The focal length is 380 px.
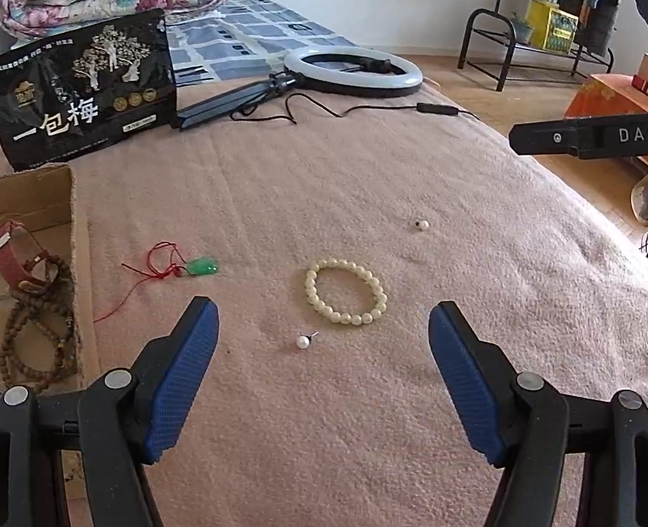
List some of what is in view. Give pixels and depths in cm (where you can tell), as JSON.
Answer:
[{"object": "black snack bag", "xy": [81, 91], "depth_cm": 33.4}, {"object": "cream bead bracelet", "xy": [345, 290]}, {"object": "red watch", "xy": [13, 253], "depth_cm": 18.9}]

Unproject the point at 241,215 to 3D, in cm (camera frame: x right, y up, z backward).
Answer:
(-7.4, 4.2, -33.0)

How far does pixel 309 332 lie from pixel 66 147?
35.7 cm

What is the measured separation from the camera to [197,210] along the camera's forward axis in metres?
0.329

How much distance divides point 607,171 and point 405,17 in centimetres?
130.5

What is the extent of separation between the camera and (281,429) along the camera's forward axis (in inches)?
8.21

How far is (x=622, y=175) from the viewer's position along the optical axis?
1.196 m

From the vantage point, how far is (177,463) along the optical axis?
0.183m

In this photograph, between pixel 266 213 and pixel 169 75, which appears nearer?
pixel 266 213

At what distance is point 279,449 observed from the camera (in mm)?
199

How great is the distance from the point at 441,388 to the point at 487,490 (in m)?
0.079

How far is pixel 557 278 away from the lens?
0.311 m

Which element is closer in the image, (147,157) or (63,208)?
(63,208)

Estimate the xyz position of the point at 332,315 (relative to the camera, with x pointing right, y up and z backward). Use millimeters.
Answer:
(6, -36, -264)

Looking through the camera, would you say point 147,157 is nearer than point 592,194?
Yes

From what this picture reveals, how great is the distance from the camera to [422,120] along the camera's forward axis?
50.5cm

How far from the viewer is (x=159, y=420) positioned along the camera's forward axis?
0.232ft

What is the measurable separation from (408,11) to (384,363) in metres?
2.025
